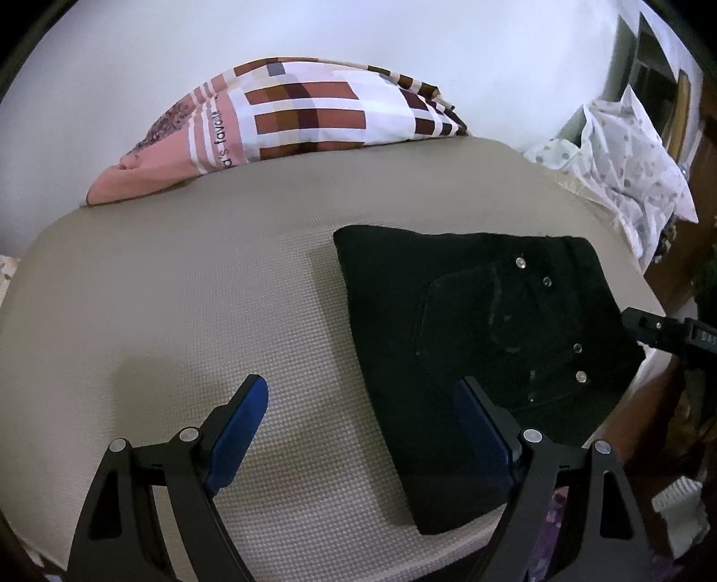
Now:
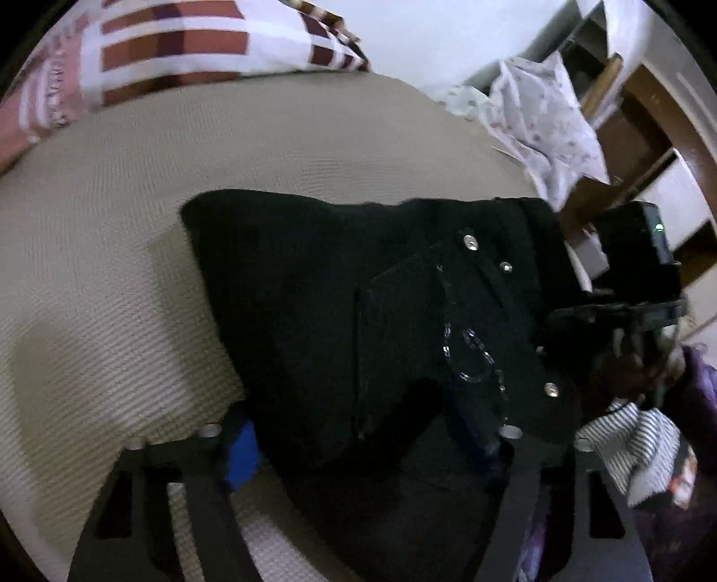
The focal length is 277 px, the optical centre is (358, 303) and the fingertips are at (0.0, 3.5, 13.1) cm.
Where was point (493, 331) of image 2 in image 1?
[530, 328]
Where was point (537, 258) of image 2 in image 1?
[575, 279]
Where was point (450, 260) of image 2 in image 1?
[503, 275]
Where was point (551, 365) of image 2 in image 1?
[583, 357]
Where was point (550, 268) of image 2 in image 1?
[586, 286]
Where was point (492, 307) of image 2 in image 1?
[531, 309]
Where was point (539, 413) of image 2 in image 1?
[570, 394]
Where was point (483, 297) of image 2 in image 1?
[526, 302]
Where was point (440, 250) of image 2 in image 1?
[495, 268]
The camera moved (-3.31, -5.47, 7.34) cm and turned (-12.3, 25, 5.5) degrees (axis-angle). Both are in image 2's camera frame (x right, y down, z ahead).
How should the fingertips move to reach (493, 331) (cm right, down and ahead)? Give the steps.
Match in image 1: (530, 328)
Lens distortion: too large to triangulate
Estimated depth ~ 14.9 cm
Right of the camera ~ 7.9 cm
Down from the camera ~ 1.7 cm
Offset = (right, down, depth) - fingertips = (7.9, 1.7, 14.9) - (0.0, 3.5, 13.1) = (7.9, -1.8, 1.8) cm
Would closing now pinch that exact spot? no
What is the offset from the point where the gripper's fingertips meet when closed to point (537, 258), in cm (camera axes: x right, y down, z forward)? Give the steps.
Match in image 1: (575, 279)
Lens distortion: too large to triangulate
Estimated depth ~ 19.2 cm
Right of the camera ~ 14.8 cm
Down from the camera ~ -3.7 cm
Offset = (right, down, depth) - fingertips = (14.8, -3.7, 19.2) - (0.0, 3.5, 13.1) = (14.8, -7.2, 6.1) cm
Would closing now pinch that exact spot? no
